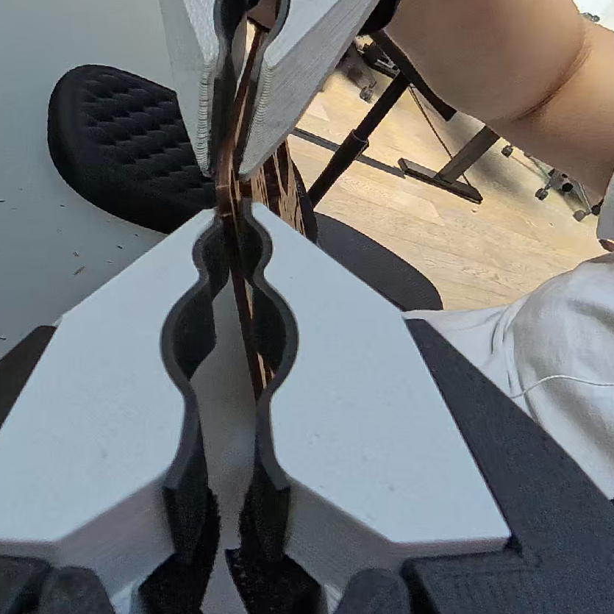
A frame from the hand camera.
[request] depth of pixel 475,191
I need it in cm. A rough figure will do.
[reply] Somewhere near 298 centimetres.
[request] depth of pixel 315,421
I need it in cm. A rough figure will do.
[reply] Somewhere near 8 centimetres.
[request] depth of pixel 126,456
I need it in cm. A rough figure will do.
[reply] Somewhere near 7 centimetres.
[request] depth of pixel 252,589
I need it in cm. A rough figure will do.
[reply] Somewhere near 23 centimetres.
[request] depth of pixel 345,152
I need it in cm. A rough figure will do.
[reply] Somewhere near 98 centimetres.
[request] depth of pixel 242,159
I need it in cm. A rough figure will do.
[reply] Somewhere near 14 centimetres.
